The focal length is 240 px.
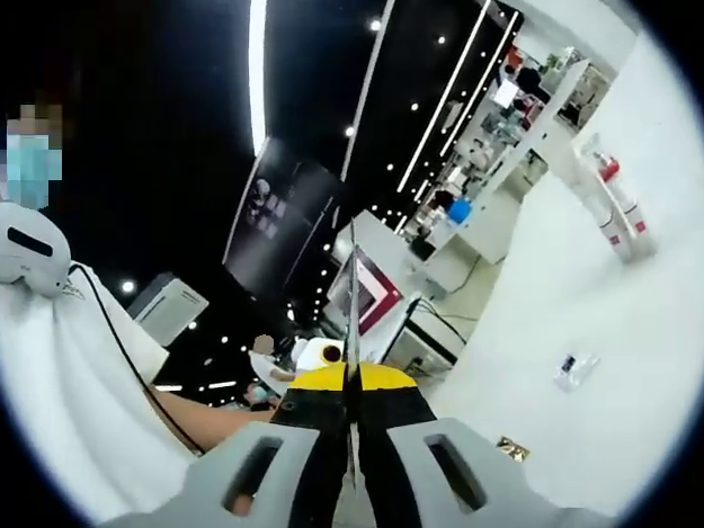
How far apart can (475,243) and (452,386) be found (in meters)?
2.817

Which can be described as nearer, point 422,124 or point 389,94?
point 389,94

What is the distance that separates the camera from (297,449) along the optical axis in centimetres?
4.9

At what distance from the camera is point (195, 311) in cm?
251.8

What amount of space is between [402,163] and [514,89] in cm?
313.5

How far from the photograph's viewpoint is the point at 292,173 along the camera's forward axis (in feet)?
2.259

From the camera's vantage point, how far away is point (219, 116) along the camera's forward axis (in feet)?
5.062

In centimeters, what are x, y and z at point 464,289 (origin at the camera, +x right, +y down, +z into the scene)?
(173.6, 40.4, 338.0)

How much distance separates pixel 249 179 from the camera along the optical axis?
2.485 ft

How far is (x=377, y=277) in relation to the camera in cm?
70.8

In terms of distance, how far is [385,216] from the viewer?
5.460m

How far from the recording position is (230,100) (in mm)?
1495

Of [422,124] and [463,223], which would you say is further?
[422,124]

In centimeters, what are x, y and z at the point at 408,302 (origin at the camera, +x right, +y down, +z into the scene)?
(15.6, 10.7, 64.6)

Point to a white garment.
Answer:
[68,378]

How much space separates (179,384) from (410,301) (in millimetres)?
5757

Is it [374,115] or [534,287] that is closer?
[534,287]

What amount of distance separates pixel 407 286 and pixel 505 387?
14.668 feet
